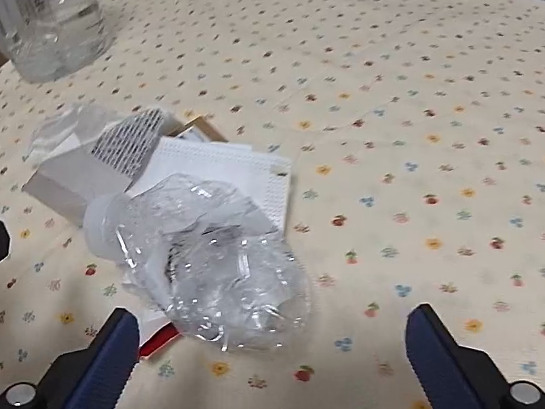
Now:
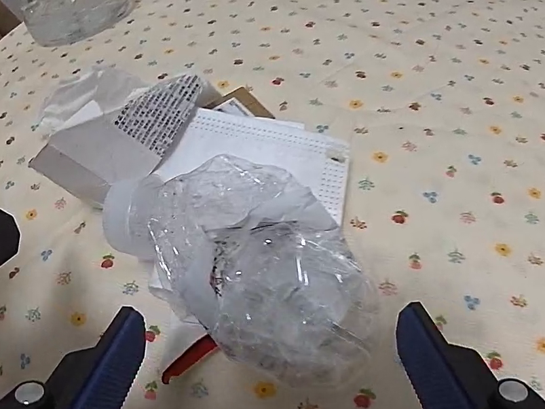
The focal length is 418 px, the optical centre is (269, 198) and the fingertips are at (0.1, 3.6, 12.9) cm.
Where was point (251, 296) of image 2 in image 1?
[199, 284]
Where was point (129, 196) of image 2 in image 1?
[103, 210]
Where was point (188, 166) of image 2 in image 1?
[150, 185]
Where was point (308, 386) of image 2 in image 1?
[256, 364]
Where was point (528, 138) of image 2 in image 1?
[466, 144]
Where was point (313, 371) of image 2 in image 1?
[253, 346]
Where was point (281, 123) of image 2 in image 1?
[232, 146]
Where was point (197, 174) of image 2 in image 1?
[156, 190]
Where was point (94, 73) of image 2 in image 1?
[75, 108]
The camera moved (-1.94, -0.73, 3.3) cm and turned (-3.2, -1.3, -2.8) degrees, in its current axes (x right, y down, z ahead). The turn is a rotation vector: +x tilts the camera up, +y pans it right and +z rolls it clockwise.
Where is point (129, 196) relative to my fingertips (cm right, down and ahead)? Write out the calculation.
In image 1: (103, 210)
Lens distortion: small
With the camera's turn undone = (103, 210) rotated by (3.2, 1.3, 2.8) degrees = (114, 179)
Parallax in y = 179 - 196 = -17 px
Pixels from centre = 179 - 198 = -19 px
Depth = (focal length * move down - pixels from centre * move ahead) / parallax = (418 * (-0.73) - (-19) * 3.3) / (-17) = (-305.14 - (-62.7)) / (-17) = -242.44 / (-17) = 14.3 cm
Right of the camera ~ -5.0 cm
Down from the camera ~ -0.1 cm
From the fingertips = (right, down, depth) - fingertips = (-5.0, -0.1, 14.3) - (0.1, 3.6, 12.9) = (-5.1, -3.7, 1.4) cm
Between the fingers? no
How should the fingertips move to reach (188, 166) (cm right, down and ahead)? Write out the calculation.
In image 1: (150, 185)
Lens distortion: too large to triangulate
Depth by eye ~ 18.6 cm
Right of the camera = (x - centre x) * depth / focal length = (188 - 269) * 18.6 / 418 = -3.6 cm
Down from the camera = (y - centre y) * depth / focal length = (166 - 198) * 18.6 / 418 = -1.4 cm
From the fingertips = (right, down, depth) - fingertips = (-3.6, -1.4, 18.6) - (0.1, 3.6, 12.9) = (-3.7, -5.0, 5.7) cm
Between the fingers? no
